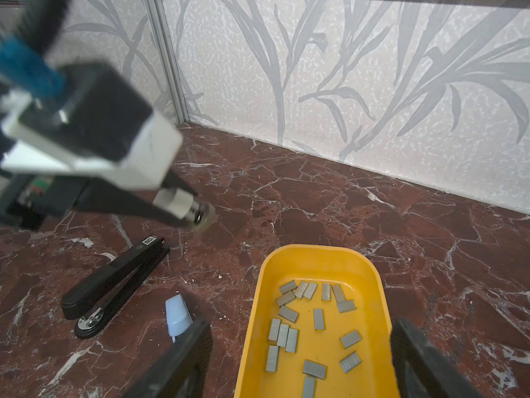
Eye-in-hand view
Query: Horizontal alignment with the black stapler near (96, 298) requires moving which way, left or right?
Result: Left
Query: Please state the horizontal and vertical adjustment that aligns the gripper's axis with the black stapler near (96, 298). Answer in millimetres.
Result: Left by 265 mm, then down by 176 mm
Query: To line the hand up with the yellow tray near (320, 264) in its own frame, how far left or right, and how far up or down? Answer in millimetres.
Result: Right by 38 mm, then down by 183 mm
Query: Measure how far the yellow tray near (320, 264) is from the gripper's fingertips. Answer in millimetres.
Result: Approximately 298 mm
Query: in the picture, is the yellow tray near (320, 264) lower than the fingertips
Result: No
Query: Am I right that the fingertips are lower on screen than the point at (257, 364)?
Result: No
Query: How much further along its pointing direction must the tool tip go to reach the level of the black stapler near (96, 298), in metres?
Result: Approximately 0.167 m
